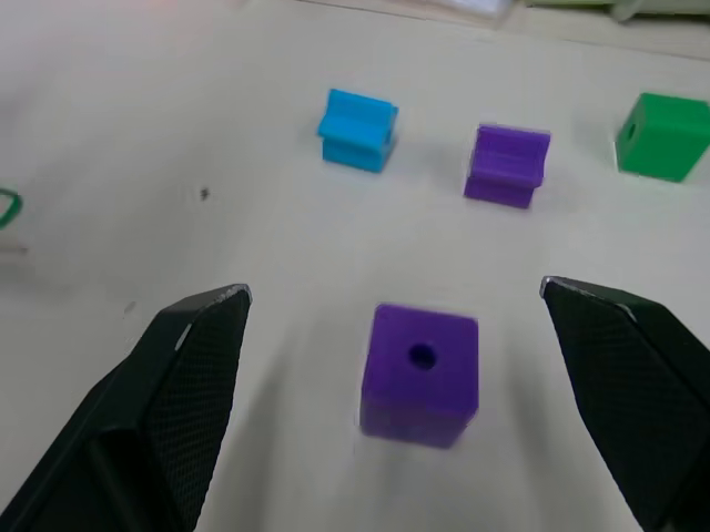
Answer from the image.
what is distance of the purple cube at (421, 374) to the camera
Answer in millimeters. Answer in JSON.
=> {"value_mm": 108}
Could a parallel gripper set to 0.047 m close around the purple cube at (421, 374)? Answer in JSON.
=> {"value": true}
